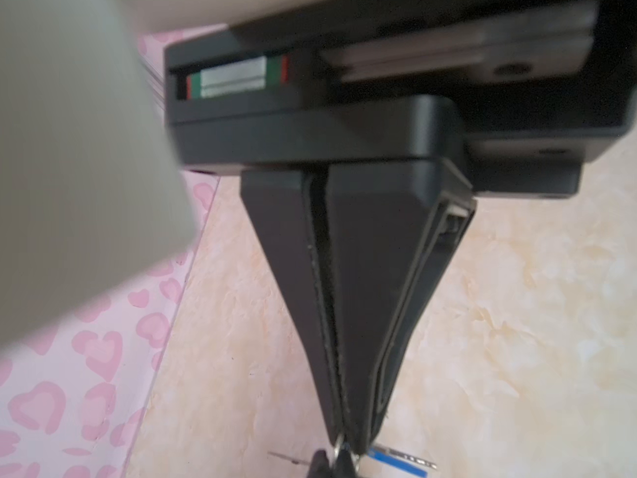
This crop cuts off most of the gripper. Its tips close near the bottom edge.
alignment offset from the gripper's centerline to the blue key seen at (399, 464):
right by 6 centimetres, down by 18 centimetres
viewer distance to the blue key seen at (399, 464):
29 centimetres
